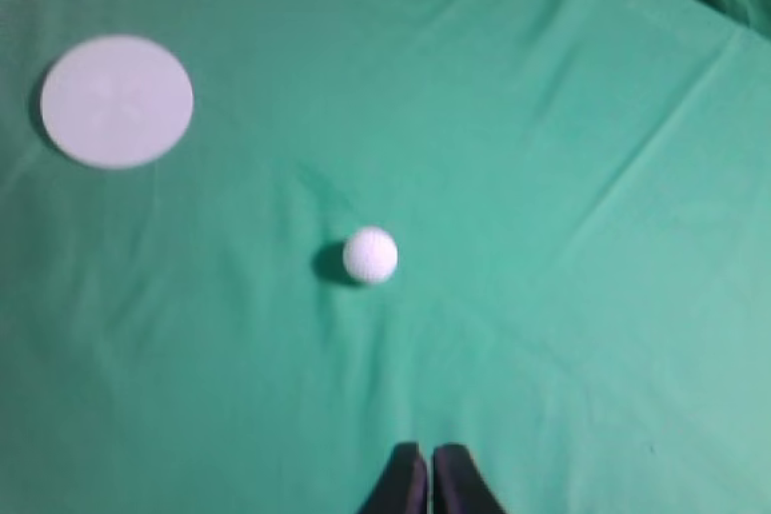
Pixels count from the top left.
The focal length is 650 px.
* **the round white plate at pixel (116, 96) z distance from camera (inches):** 21.9
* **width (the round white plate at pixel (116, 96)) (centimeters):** 12.4
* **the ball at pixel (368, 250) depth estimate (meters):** 0.473
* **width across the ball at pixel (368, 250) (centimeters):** 3.9
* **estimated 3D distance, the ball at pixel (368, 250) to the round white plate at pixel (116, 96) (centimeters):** 27.1
